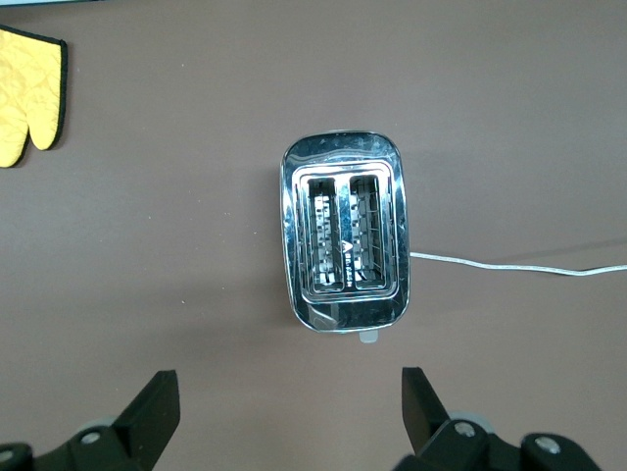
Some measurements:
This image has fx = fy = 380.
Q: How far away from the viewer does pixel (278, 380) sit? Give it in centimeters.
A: 66 centimetres
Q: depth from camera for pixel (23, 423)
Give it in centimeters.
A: 66 centimetres
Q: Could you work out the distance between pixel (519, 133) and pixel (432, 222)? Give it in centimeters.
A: 21 centimetres
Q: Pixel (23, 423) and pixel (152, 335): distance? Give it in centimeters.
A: 28 centimetres
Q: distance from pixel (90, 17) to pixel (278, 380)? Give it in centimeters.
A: 69 centimetres
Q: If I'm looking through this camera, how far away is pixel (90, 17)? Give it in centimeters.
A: 63 centimetres
